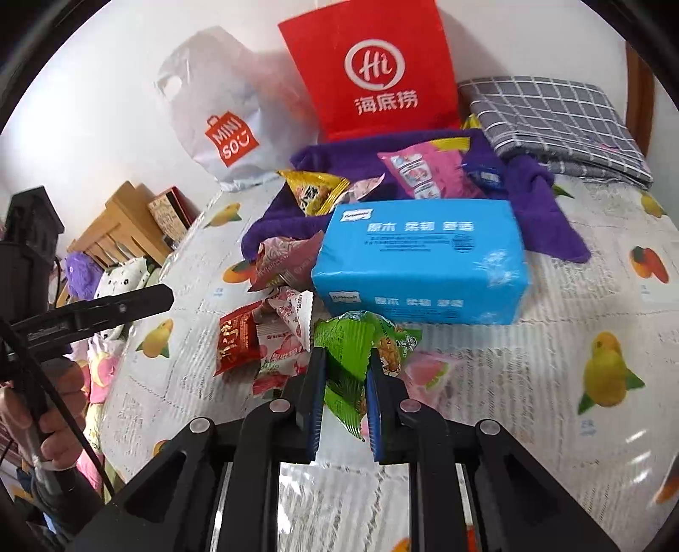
Point x=470, y=268 appears at a camera distance of 15.2 centimetres.
The real-world distance between point x=465, y=440 and point x=470, y=268 is approximately 11.5 centimetres.
For point x=465, y=440 versus point x=190, y=265, the deeper object is point x=190, y=265.
The distance between the lens and point x=383, y=112 is 33.7 centimetres.
The distance between the camera and point x=465, y=113 comes out to 33.8 centimetres.
Of point x=147, y=279 and point x=433, y=251, nearest the camera position is point x=433, y=251.
